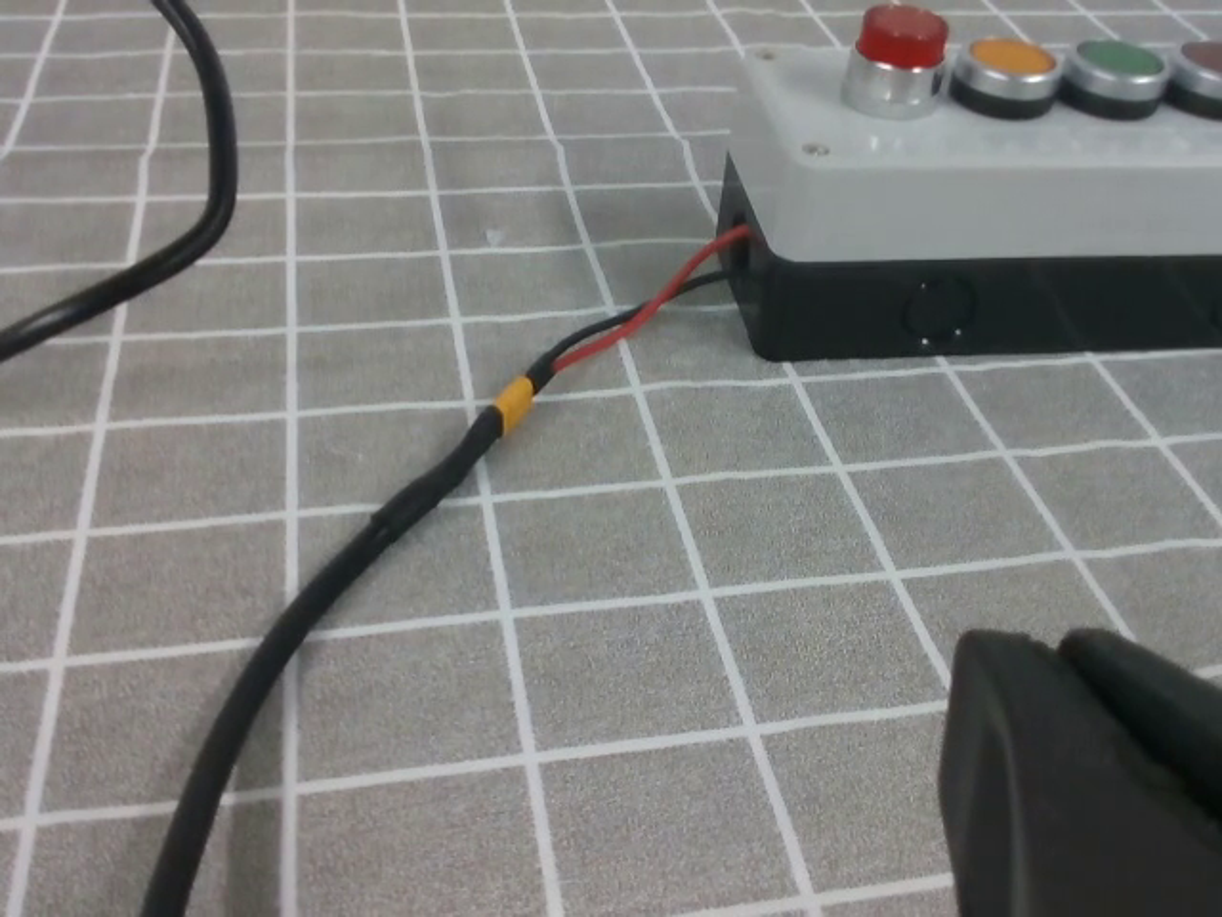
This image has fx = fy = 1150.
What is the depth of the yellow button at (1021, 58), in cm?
32.1
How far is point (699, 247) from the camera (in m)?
0.40
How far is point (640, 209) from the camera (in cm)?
41.4
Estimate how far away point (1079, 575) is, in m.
0.29
